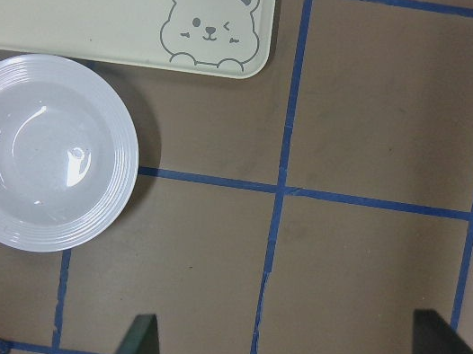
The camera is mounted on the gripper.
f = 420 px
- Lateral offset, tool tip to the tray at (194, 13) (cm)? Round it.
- Taken left-right from the claw, the tray is located 8cm left.
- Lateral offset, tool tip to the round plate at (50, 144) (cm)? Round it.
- Taken left-right from the claw, the round plate is located 25cm left.
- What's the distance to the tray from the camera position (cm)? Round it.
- The camera is separated from the tray by 49cm.
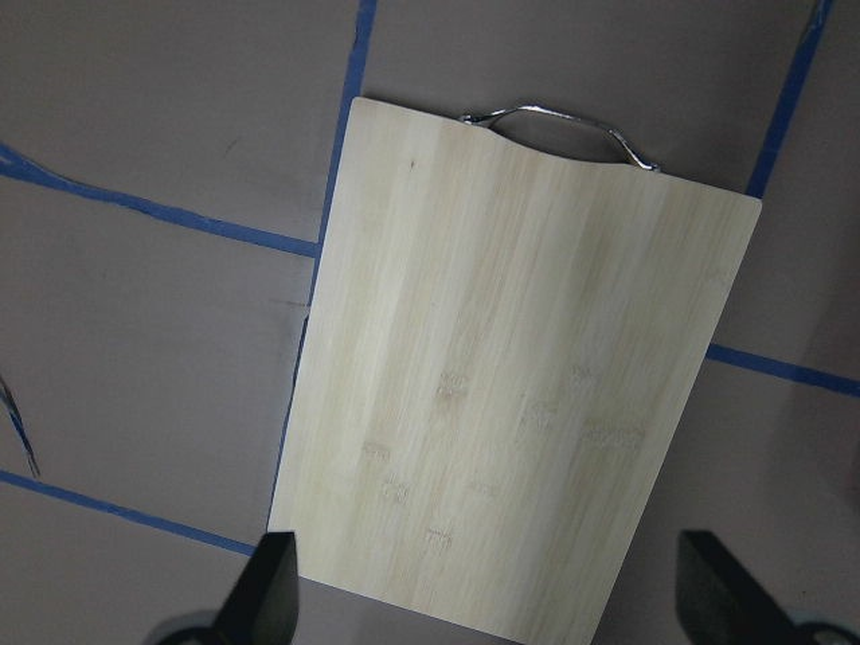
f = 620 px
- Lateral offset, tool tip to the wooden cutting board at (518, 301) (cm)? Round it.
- Taken left-right from the claw, the wooden cutting board is located 4cm right.
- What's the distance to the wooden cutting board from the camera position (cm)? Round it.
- The camera is separated from the wooden cutting board by 38cm.
